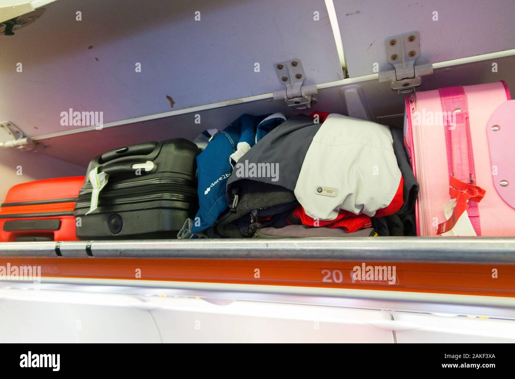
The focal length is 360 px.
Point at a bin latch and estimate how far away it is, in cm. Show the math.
Pixel: (404, 63)
Endpoints: (404, 34), (404, 93)
Size in the image = 93 - 34 = 59 px
Real size ≈ 14.8 cm
Distance from the camera = focal length * real size / size in the image = 360 * 14.8 / 59 = 90.3 cm
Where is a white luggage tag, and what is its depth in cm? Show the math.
Pixel: (96, 186)
Endpoints: (92, 212), (98, 166)
Size in the image = sqrt((98 - 92)^2 + (212 - 166)^2) = 46 px
Real size ≈ 13.4 cm
Distance from the camera = focal length * real size / size in the image = 360 * 13.4 / 46 = 104.9 cm
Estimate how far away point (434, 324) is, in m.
0.81
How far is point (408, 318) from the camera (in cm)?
83.6
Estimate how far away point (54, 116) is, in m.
1.31
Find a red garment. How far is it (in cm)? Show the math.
Pixel: (338, 222)
Endpoints: (288, 219), (371, 224)
Size in the image = sqrt((371 - 288)^2 + (224 - 219)^2) = 83 px
Real size ≈ 20.2 cm
Distance from the camera = focal length * real size / size in the image = 360 * 20.2 / 83 = 87.6 cm
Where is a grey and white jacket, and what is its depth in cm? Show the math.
Pixel: (327, 166)
Endpoints: (240, 158), (399, 172)
Size in the image = sqrt((399 - 240)^2 + (172 - 158)^2) = 160 px
Real size ≈ 38.8 cm
Distance from the camera = focal length * real size / size in the image = 360 * 38.8 / 160 = 87.3 cm
